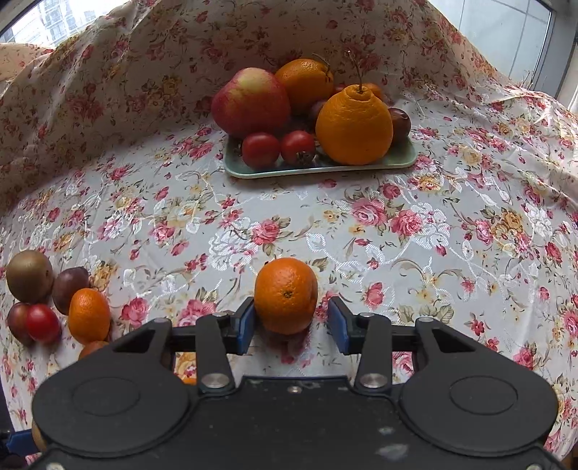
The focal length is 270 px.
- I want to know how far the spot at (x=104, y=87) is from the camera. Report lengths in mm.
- The spot at (x=104, y=87) sits about 226 mm away.
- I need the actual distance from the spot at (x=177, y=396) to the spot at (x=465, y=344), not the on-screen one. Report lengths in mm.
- Approximately 81 mm.
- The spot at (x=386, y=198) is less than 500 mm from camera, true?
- yes
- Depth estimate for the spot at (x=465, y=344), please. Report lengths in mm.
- Looks like 67 mm.
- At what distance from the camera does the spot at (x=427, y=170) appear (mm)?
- Somewhere near 226 mm.
